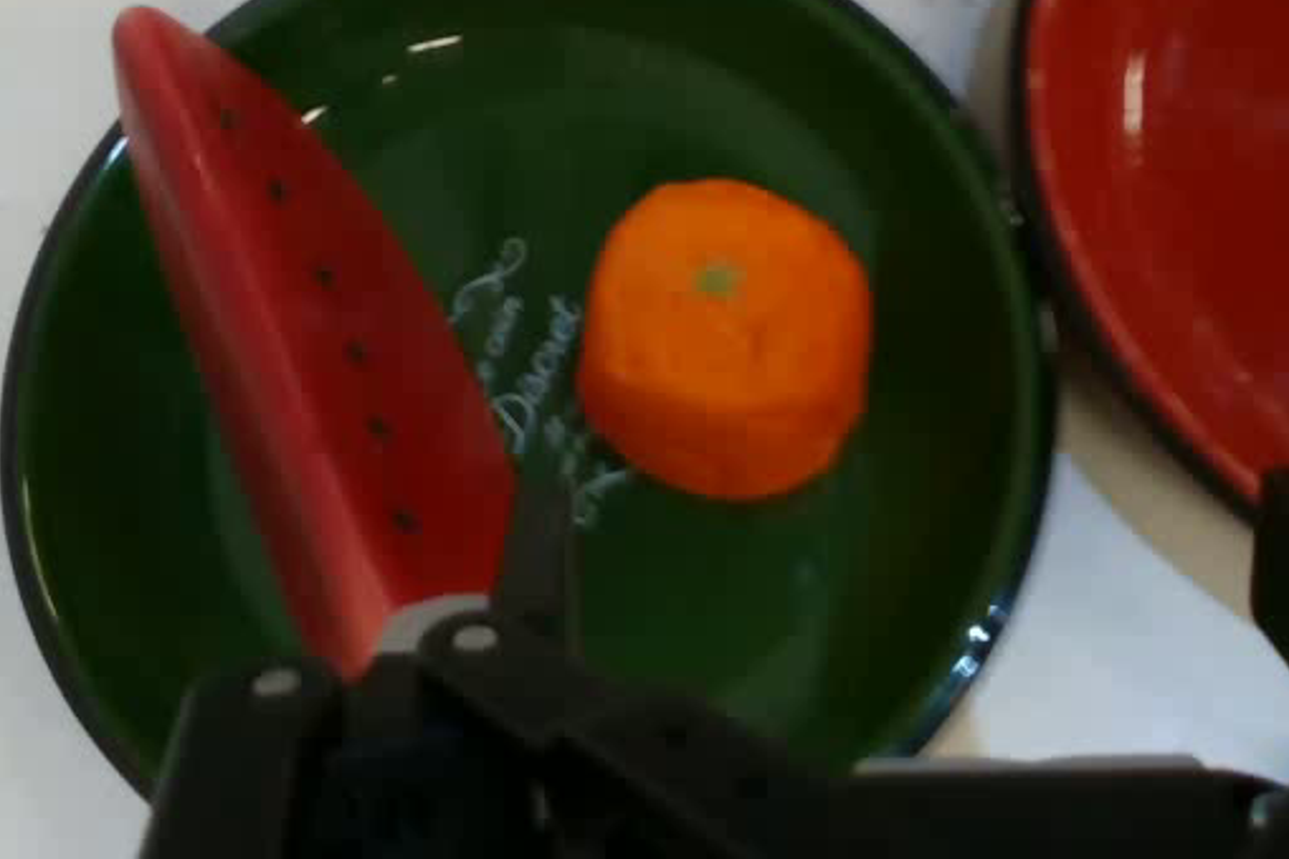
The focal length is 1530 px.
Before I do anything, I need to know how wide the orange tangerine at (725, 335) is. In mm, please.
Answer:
56
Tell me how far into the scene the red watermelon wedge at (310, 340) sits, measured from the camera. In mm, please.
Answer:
269
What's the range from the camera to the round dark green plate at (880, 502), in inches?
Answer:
12.7
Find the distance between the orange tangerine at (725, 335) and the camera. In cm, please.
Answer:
29.2
